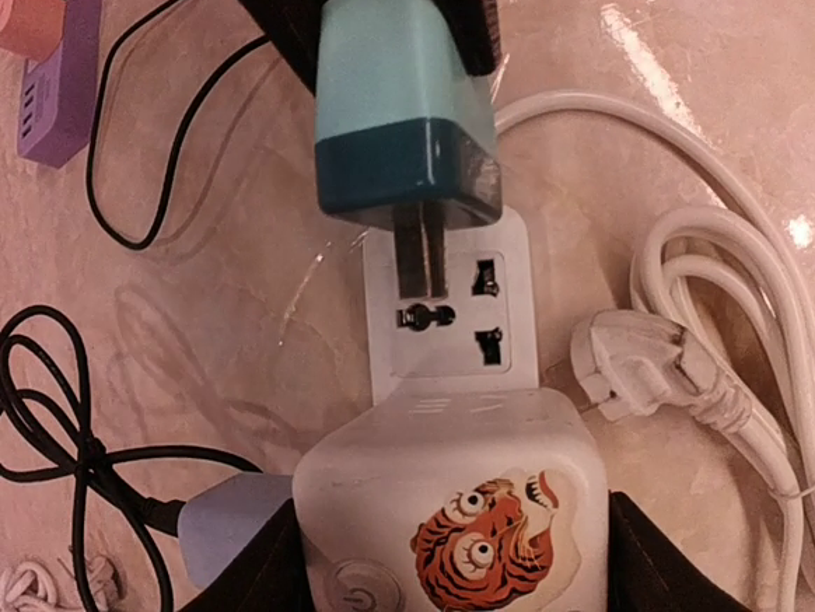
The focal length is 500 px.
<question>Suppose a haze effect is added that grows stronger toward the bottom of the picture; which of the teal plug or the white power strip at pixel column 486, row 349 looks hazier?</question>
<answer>the white power strip</answer>
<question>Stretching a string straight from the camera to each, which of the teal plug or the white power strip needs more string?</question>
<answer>the white power strip</answer>
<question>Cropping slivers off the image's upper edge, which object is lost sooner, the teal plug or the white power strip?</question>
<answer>the teal plug</answer>
